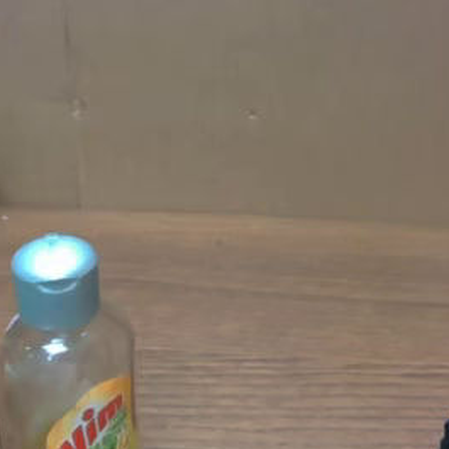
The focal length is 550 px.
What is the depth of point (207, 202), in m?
0.63
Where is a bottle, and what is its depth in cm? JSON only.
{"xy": [66, 397], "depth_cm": 20.5}
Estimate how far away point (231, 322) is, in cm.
44.1
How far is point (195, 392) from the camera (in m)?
0.37
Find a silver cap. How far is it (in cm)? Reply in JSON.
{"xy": [55, 261], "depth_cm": 19.5}
